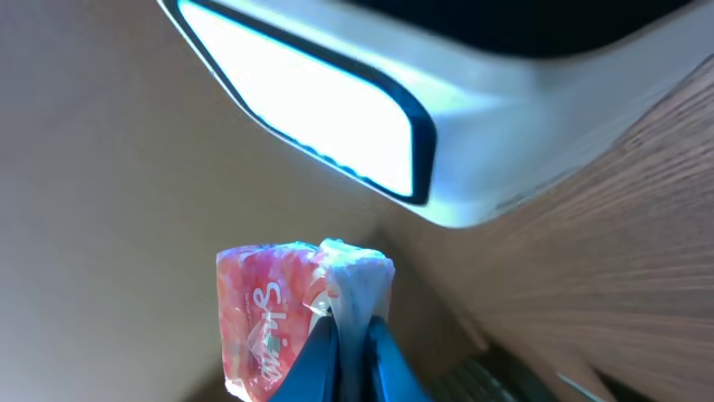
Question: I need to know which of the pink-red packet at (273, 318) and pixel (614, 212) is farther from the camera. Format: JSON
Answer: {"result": "pixel (614, 212)"}

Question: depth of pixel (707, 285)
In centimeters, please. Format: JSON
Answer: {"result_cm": 12.9}

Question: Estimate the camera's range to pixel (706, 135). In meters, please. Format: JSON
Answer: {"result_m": 0.096}

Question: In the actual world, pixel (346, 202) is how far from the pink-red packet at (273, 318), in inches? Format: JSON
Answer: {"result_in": 16.4}

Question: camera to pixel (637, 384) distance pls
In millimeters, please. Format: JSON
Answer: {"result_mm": 236}

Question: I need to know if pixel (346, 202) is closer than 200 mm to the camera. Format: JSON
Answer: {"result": false}

